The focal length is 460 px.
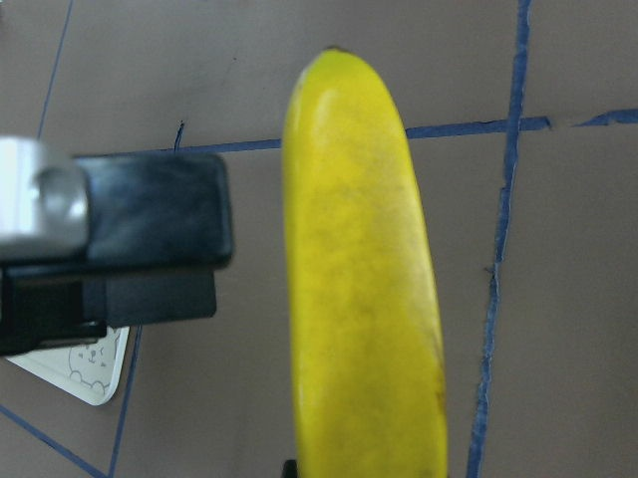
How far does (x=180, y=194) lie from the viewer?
10.7 cm

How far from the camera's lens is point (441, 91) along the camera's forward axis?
38.4cm

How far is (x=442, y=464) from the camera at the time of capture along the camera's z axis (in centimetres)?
10.1

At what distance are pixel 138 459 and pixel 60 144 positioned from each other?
1.719 ft

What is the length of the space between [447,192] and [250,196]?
0.698ft

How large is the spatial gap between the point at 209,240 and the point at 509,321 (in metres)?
0.27

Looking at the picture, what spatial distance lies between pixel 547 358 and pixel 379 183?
256mm

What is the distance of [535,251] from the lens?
1.049 ft

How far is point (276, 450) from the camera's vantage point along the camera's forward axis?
411 mm

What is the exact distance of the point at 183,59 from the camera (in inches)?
23.68

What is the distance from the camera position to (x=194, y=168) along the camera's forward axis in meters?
0.11

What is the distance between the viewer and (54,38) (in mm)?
856

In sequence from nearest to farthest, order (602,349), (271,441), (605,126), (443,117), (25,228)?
(25,228), (602,349), (605,126), (443,117), (271,441)

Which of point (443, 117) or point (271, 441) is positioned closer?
point (443, 117)

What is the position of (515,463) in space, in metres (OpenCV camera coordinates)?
(0.129, 0.149, 0.303)

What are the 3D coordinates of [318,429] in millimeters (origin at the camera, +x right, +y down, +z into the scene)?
(0, 41, 99)

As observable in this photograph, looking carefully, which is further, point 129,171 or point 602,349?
point 602,349

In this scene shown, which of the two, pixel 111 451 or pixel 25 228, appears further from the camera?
pixel 111 451

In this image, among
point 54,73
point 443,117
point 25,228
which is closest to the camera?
point 25,228

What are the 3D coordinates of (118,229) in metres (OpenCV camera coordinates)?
(-0.044, -0.002, 0.101)

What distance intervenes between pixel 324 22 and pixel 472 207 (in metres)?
0.26

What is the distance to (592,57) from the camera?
0.32 metres
